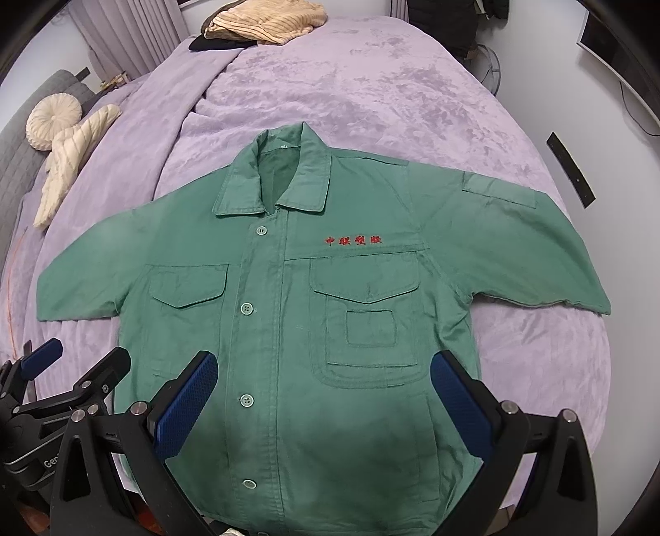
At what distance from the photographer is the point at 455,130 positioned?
14.22 inches

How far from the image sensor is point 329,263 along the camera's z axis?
1.007ft

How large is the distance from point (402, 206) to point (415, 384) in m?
0.230

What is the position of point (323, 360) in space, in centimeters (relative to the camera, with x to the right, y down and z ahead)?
(0.1, 8.8, 26.0)

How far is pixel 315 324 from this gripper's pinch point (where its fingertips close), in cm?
15.0

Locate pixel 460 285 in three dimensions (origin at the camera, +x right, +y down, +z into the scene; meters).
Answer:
(0.161, 0.008, 0.261)

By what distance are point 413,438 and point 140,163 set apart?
0.673 m

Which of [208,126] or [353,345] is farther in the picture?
[208,126]

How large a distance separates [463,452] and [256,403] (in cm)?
24.1

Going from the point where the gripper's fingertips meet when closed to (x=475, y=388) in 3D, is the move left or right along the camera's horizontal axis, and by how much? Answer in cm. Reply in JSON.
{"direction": "right", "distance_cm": 5.6}

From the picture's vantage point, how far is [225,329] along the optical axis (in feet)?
0.932

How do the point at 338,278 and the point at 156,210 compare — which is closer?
the point at 338,278

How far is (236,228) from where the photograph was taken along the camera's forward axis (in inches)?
13.40

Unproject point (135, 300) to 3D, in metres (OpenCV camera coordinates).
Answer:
(-0.296, 0.036, 0.318)

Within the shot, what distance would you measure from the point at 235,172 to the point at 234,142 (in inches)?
3.39

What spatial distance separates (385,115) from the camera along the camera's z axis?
1.255 ft

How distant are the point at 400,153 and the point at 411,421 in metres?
0.377

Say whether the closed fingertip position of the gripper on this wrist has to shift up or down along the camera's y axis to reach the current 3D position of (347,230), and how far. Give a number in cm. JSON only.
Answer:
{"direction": "up", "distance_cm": 9.9}

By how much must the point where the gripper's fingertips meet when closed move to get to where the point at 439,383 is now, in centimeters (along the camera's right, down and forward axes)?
(5.2, 1.2, -3.0)

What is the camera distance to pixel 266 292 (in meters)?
0.297

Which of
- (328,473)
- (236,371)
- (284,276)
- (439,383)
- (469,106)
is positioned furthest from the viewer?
(469,106)

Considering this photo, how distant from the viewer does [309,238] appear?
1.082ft

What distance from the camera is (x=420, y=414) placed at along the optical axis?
22.9 cm

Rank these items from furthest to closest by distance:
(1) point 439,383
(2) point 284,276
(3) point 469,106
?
(3) point 469,106 → (2) point 284,276 → (1) point 439,383

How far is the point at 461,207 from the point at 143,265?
50.1 cm

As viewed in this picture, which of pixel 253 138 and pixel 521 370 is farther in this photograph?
pixel 253 138

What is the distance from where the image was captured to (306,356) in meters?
0.265
